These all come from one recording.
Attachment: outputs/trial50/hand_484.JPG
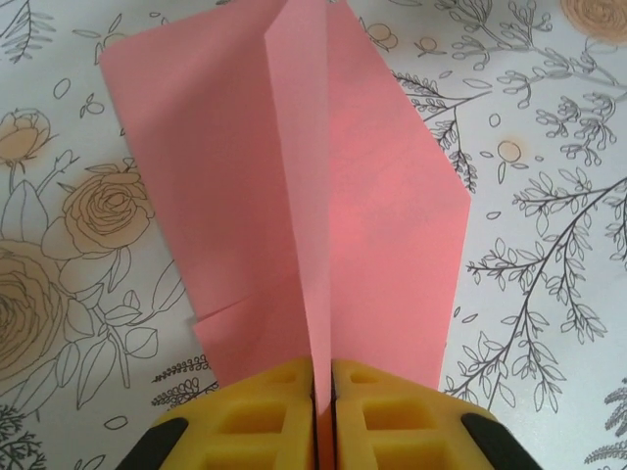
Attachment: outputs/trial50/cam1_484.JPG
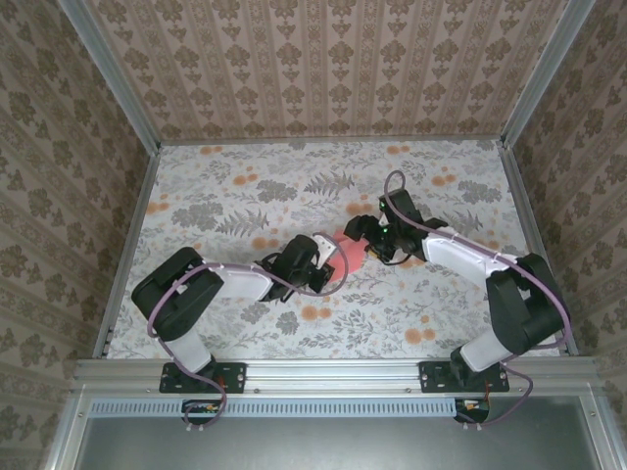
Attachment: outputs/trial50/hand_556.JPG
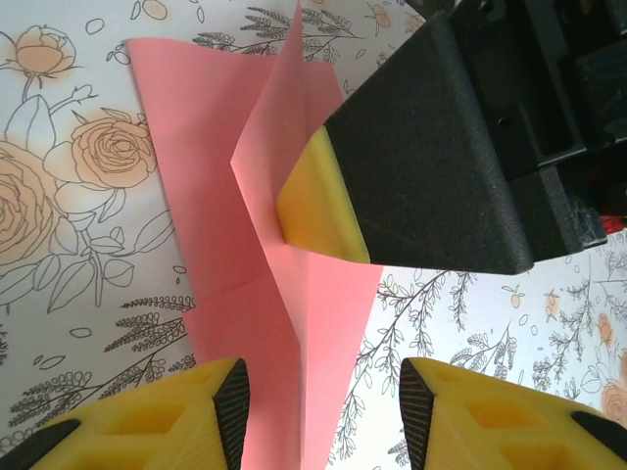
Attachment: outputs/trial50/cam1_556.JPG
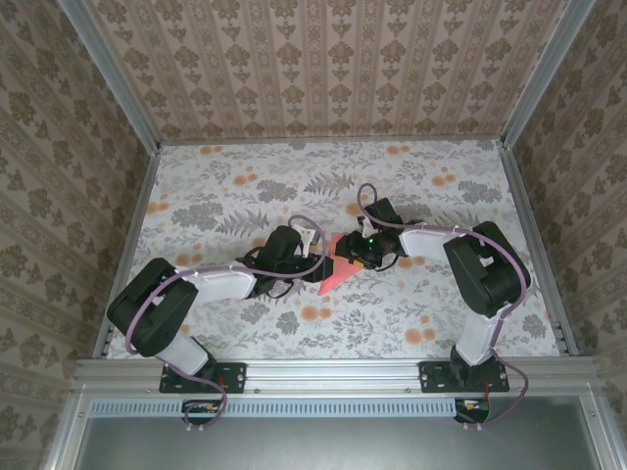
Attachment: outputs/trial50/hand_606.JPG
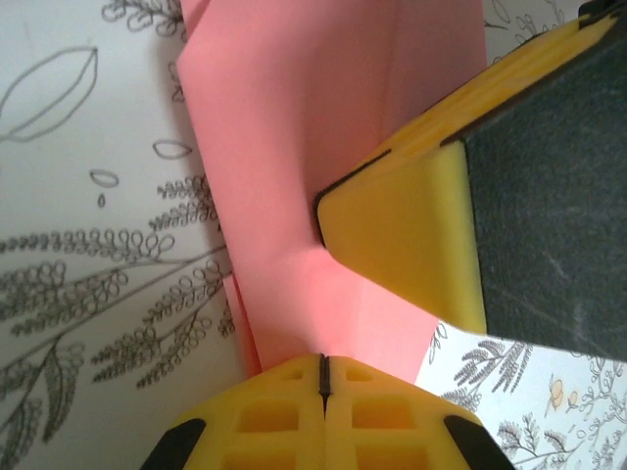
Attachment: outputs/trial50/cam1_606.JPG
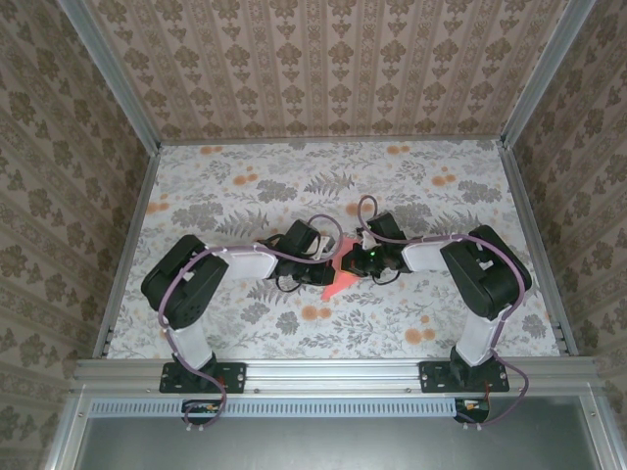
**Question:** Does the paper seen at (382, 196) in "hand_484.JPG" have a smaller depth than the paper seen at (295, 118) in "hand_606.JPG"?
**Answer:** Nope

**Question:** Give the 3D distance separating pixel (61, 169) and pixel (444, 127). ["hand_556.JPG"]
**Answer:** Roughly 11.6 cm

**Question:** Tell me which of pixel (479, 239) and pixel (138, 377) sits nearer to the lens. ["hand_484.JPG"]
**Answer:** Pixel (138, 377)

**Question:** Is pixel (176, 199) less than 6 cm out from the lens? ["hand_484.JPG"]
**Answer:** Nope

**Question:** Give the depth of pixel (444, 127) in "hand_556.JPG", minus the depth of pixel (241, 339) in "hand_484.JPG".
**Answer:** -2.5 cm

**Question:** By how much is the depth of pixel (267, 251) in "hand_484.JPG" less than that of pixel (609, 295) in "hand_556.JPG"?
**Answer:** 17.5 cm

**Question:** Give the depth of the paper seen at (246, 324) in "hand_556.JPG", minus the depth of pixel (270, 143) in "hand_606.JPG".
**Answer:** 5.6 cm

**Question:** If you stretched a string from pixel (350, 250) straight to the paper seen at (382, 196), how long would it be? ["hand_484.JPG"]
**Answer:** Roughly 2.2 cm

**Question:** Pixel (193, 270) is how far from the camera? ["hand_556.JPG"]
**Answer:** Roughly 13.5 cm

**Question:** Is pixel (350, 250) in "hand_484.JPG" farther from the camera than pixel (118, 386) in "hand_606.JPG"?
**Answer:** Yep

